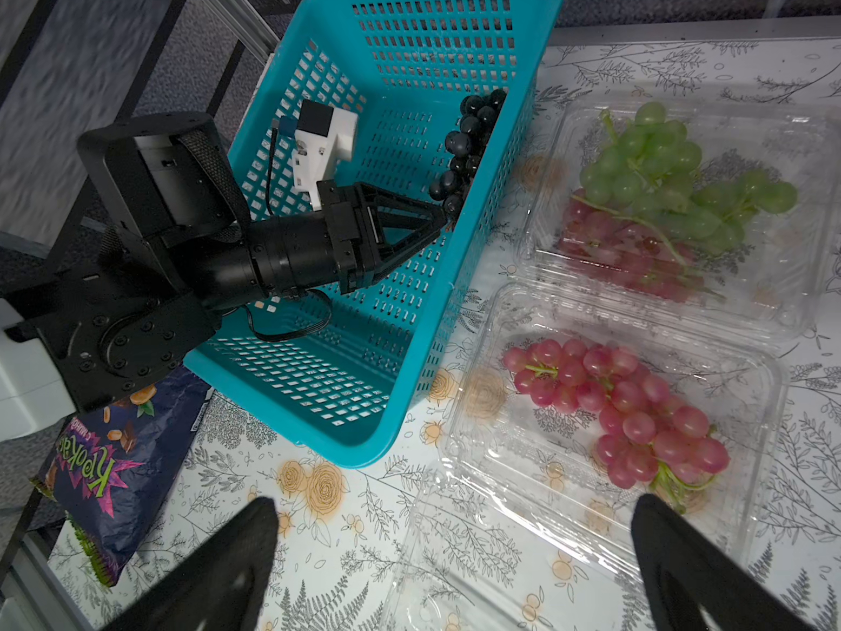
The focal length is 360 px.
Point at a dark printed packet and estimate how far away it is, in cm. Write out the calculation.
Position in the image: (111, 465)
Edges: (64, 429), (168, 490)
Size in pixels = sqrt((168 - 64)**2 + (490 - 429)**2) = 121 px
Real size ~ 14.1 cm
Distance from the camera = focal length * real size / size in pixels = 360 * 14.1 / 121 = 42.0 cm
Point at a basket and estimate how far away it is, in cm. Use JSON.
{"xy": [385, 50], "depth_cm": 37.8}
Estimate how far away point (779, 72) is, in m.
0.283
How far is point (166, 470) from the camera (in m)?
0.396
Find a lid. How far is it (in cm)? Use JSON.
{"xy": [667, 237], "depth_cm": 23.5}
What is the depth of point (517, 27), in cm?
29.9
